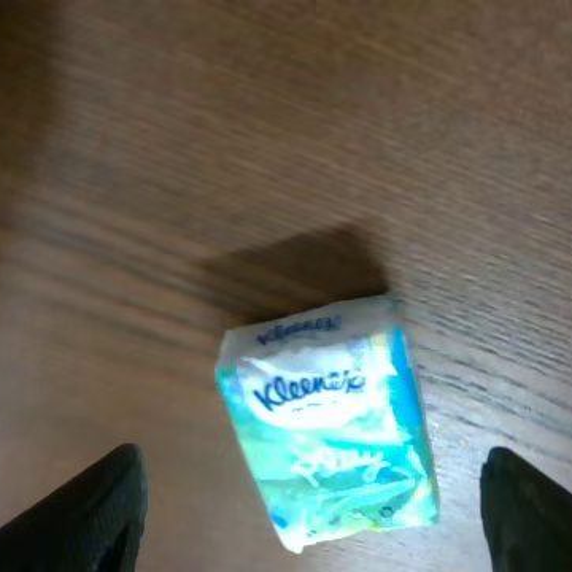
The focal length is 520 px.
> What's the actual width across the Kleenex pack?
Probably around 4.8 cm.
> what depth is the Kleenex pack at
Depth: 12.9 cm.
